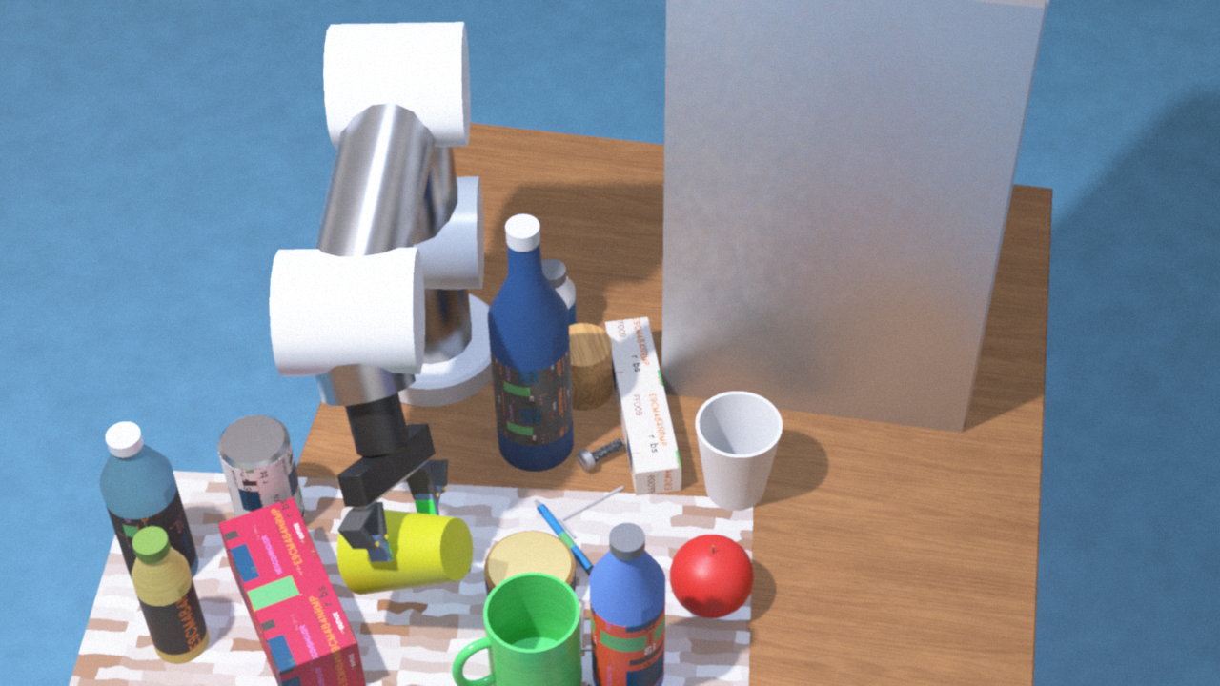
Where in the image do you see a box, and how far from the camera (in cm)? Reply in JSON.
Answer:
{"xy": [291, 598], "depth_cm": 170.2}

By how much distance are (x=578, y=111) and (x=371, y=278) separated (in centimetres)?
183.9

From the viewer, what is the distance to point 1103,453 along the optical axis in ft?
9.343

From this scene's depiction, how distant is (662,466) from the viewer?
184.4cm

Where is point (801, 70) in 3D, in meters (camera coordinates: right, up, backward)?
(0.162, 0.231, -1.616)

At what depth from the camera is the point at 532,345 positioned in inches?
69.00

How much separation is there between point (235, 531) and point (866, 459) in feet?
2.028

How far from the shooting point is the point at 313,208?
127.10 inches

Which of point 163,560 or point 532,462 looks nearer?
point 163,560

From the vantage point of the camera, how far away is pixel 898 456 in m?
1.896

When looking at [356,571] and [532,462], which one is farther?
[532,462]

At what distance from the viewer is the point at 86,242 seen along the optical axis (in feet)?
10.429

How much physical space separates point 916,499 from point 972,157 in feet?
1.235

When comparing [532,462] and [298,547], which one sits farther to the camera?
[532,462]

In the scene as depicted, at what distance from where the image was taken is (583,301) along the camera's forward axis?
204.6 centimetres

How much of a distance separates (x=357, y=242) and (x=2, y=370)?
1.566 metres

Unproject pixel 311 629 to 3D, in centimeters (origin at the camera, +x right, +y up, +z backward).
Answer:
(-26.3, -25.2, -168.0)

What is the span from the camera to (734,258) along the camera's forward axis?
179.4cm
